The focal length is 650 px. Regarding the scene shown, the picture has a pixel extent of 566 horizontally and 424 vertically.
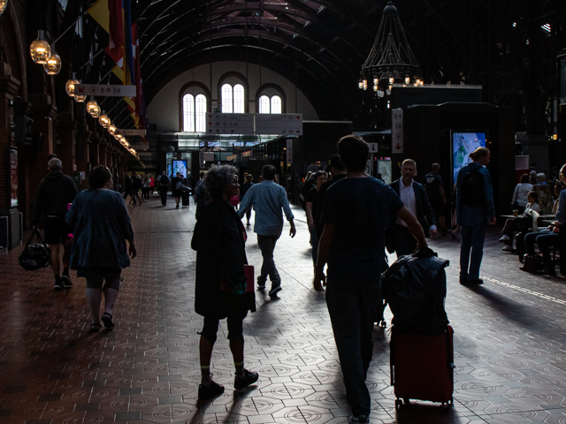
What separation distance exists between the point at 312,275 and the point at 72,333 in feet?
12.8

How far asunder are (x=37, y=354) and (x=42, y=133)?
12.4 meters

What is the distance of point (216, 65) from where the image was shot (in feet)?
182

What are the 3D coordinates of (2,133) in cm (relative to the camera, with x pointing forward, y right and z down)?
(1262, -533, -149)

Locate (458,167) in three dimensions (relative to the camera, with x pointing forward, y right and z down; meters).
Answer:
(15.25, 4.18, -1.06)

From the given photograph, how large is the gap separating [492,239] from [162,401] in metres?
10.6

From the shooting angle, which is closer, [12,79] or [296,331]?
[296,331]

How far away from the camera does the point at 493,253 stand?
10.8 metres

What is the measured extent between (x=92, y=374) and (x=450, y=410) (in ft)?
7.84

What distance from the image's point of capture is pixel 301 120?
2729 centimetres

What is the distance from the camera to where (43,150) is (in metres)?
16.5

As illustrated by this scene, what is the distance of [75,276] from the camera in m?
9.03

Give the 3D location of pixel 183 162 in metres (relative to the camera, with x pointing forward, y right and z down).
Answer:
(55.29, -8.37, -4.16)

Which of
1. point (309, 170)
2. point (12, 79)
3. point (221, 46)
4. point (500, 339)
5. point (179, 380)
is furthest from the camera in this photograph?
point (221, 46)

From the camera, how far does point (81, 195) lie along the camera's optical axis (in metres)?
5.77

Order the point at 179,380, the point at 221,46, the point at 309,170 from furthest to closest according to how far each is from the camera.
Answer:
the point at 221,46, the point at 309,170, the point at 179,380

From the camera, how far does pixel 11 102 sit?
13.1m

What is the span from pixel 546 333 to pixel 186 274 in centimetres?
538

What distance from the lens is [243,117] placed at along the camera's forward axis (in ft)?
88.3

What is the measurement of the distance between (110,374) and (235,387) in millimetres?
939

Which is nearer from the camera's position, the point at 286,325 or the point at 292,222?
the point at 286,325

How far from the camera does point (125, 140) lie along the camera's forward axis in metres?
40.1

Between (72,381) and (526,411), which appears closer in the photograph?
(526,411)
